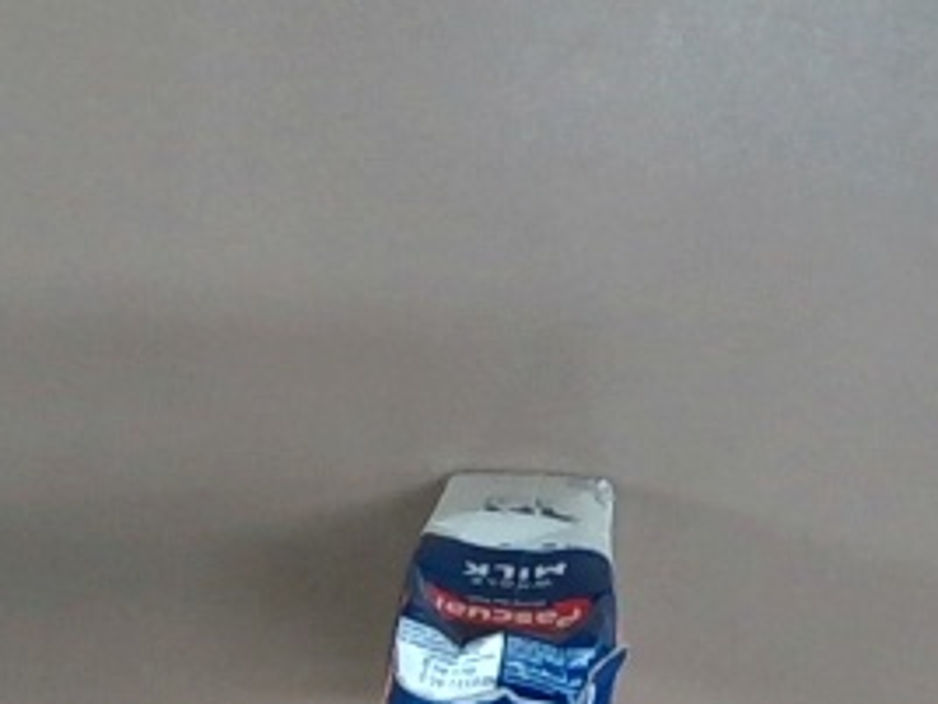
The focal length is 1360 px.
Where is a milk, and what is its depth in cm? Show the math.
Position in the image: (509, 646)
Opposite edges: (396, 627), (621, 658)
Span in the image = sqrt((621 - 396)**2 + (658 - 627)**2) = 227 px
Physical span ~ 7.2 cm
Depth = focal length * physical span / span in the image = 1360 * 7.2 / 227 = 43.1 cm
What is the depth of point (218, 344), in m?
0.591
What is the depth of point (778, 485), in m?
0.606
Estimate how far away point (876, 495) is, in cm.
60.7
